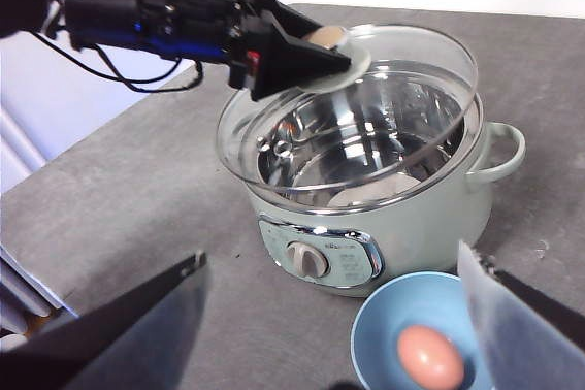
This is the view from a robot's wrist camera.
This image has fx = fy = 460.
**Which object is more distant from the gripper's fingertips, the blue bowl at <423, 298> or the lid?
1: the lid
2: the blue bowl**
1

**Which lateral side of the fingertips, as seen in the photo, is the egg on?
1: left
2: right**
2

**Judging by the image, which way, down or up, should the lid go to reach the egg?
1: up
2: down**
2

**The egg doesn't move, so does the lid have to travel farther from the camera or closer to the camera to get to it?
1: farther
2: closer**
2

